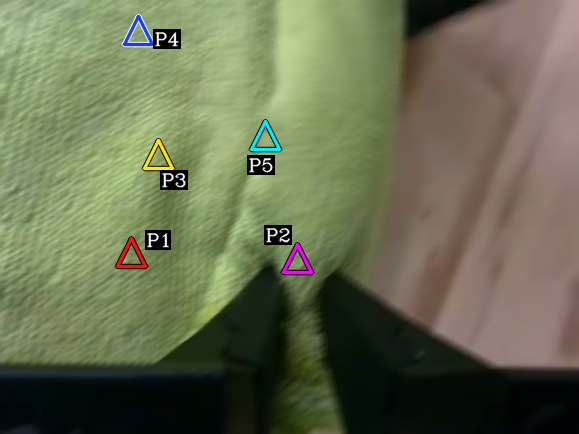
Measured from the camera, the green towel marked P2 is 0.091 metres away.
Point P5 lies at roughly 0.107 metres from the camera.
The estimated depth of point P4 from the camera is 0.109 metres.
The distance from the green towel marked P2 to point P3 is 0.049 metres.
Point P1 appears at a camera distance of 0.100 metres.
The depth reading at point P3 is 0.106 metres.
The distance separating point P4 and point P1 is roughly 0.063 metres.
